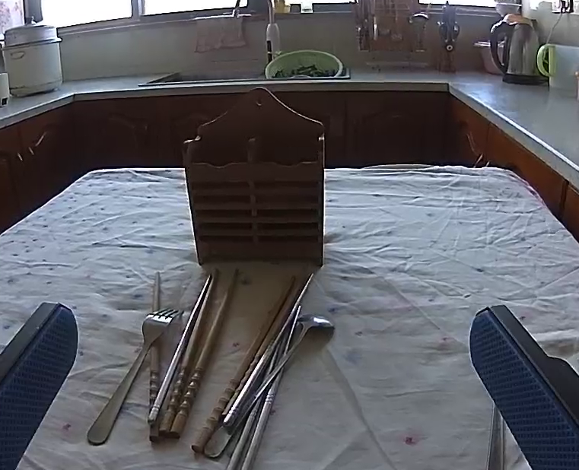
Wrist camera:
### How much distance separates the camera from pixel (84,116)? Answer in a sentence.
Pixel (84,116) appears at a camera distance of 66.3 inches.

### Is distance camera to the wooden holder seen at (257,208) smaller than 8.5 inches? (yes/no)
no

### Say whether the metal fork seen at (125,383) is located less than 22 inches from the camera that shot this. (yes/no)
yes

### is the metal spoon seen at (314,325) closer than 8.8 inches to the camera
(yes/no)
no

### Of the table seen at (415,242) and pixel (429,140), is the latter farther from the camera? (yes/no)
yes

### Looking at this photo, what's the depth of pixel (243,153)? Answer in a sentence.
The camera sees pixel (243,153) at a depth of 20.7 inches.

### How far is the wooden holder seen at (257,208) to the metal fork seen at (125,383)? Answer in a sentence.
The real-world distance between the wooden holder seen at (257,208) and the metal fork seen at (125,383) is approximately 9.2 inches.

